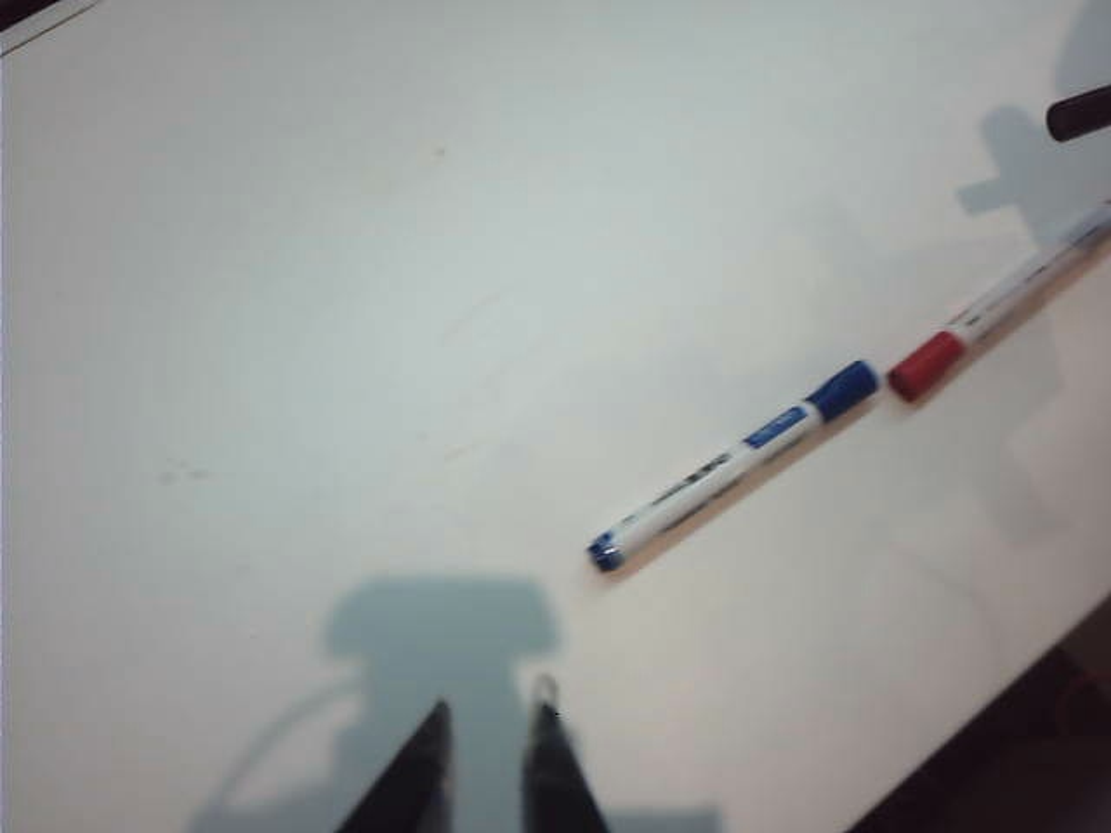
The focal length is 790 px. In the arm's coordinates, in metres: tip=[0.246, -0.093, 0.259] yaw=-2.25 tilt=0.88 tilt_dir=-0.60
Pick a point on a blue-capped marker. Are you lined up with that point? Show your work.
Blue-capped marker: pixel (731, 464)
Where the gripper would land if lowered vertically: (598, 731)
Offset right in the image ≈ 0.057 m
Offset up in the image ≈ 0.105 m
Image right, in the arm's axes = (cos(yaw), sin(yaw)) = (cos(-2.25), sin(-2.25)) = (-0.628, -0.778)
Image up, in the arm's axes = (-sin(yaw), cos(yaw)) = (0.778, -0.628)
Move = offset right × image right + offset up × image up = 0.057 × (-0.628, -0.778) + 0.105 × (0.778, -0.628) = (0.046, -0.110) m
New position = tip + move = (0.246, -0.093) + (0.046, -0.110) = (0.292, -0.203) m
Length of the move = √(0.046² + (-0.110)²) = 0.119 m
Lined up (within 0.02 m)? 0.119 ≥ 0.02, so no
